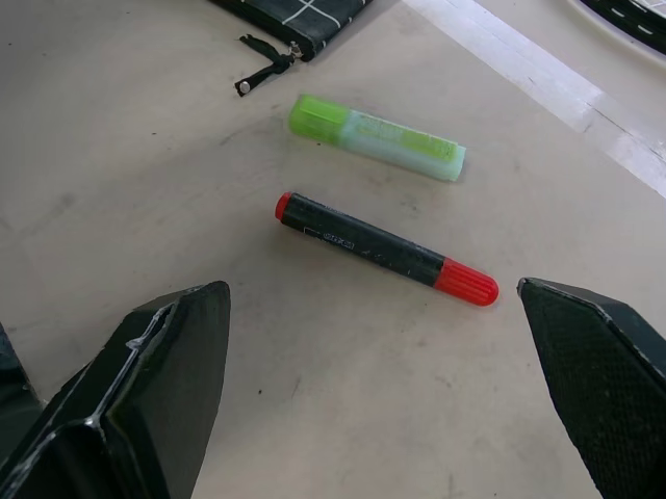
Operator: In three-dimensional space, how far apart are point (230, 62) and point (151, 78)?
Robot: Estimated: 4.7 cm.
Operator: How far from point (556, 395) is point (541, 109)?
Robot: Somewhere around 23.1 cm.
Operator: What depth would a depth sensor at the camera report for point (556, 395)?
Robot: It's about 8.6 cm away.
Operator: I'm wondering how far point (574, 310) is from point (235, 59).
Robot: Around 23.8 cm, point to point.
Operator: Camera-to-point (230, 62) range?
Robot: 24.8 cm.
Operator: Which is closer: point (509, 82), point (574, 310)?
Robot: Point (574, 310) is nearer the lens.
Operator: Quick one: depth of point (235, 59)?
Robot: About 24.9 cm.
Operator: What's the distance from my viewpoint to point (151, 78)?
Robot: The depth is 23.6 cm.
